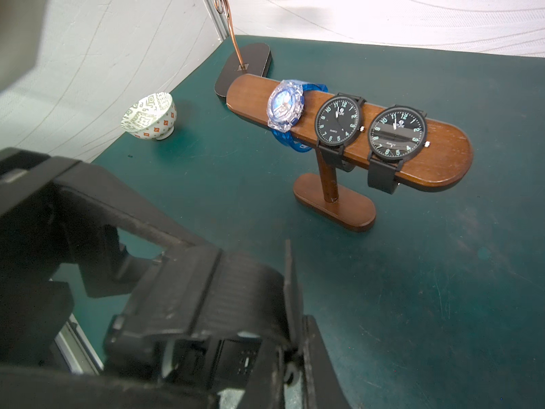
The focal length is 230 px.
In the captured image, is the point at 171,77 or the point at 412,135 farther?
the point at 171,77

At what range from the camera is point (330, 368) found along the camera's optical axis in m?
0.07

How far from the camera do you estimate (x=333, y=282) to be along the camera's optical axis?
0.908 ft

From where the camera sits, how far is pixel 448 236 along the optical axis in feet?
0.86

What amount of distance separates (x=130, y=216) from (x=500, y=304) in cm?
32.4

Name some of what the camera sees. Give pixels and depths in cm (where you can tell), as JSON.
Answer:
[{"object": "brown wooden stand", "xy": [450, 155], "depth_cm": 14.8}, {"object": "clear blue watch", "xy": [285, 106]}]

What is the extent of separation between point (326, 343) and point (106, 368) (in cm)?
21.9

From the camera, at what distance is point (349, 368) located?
23.0 centimetres

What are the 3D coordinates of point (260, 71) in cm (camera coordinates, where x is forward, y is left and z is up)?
(54.8, 2.6, 30.0)

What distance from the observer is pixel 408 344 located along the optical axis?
22.5cm

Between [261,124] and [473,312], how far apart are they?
283mm

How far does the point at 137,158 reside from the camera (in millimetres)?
533

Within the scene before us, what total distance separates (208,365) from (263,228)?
25.6 centimetres

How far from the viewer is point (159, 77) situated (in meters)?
0.65

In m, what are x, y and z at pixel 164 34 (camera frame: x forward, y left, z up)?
(0.624, 0.286, 0.424)

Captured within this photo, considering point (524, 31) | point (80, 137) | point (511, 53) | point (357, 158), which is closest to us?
point (357, 158)

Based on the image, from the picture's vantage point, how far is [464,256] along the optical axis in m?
0.25

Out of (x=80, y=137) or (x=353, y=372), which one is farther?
(x=80, y=137)
